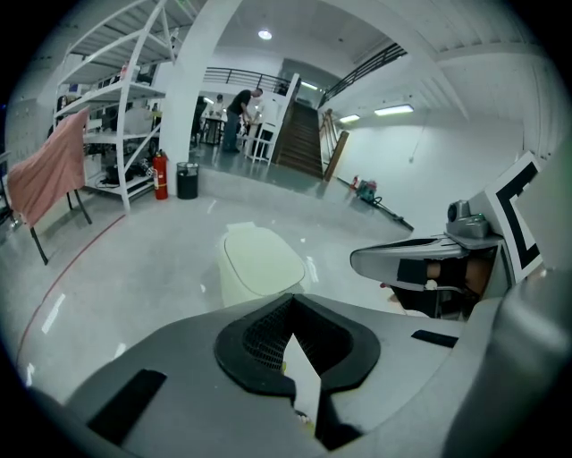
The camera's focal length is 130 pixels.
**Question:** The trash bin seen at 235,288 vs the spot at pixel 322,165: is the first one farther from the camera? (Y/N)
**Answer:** N

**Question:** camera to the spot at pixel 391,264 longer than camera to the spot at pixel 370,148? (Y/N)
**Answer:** N

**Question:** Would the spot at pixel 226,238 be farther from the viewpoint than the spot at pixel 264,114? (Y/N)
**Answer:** N

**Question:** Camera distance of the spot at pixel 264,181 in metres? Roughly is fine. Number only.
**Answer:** 1.4

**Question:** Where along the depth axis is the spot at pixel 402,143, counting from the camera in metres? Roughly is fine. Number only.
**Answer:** 2.2

